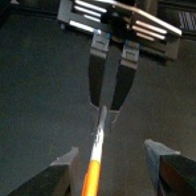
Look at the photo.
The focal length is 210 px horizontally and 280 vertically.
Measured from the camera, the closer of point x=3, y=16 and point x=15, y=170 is point x=15, y=170.
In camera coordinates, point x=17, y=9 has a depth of 73.1 cm.
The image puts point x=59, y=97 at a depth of 49.3 cm.
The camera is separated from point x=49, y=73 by 54.4 cm.
